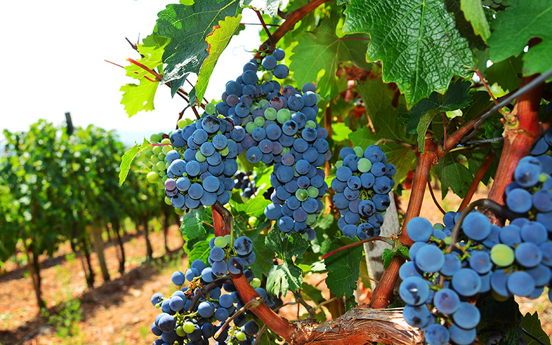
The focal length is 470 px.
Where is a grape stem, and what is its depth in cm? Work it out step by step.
Pixel: (359, 243)
Opposite edges: (320, 257), (392, 239)
Span in pixels = sqrt((392 - 320)^2 + (257 - 239)^2) = 74 px
True span: about 6.1 cm
Depth = focal length * true span / span in pixels = 470 * 6.1 / 74 = 38.7 cm
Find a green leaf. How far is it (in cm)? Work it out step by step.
Pixel: (214, 54)
Opposite edges: (192, 103), (231, 16)
Span in pixels = sqrt((231 - 192)^2 + (103 - 16)^2) = 95 px
True span: about 8.0 cm
Depth = focal length * true span / span in pixels = 470 * 8.0 / 95 = 39.6 cm
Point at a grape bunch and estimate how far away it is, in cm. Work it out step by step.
Pixel: (280, 139)
Opposite edges: (254, 60), (313, 238)
Span in pixels = sqrt((313 - 254)^2 + (238 - 60)^2) = 188 px
True span: about 18.1 cm
Depth = focal length * true span / span in pixels = 470 * 18.1 / 188 = 45.2 cm
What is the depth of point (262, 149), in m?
0.439
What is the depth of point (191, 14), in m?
0.432
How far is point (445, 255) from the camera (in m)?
0.288
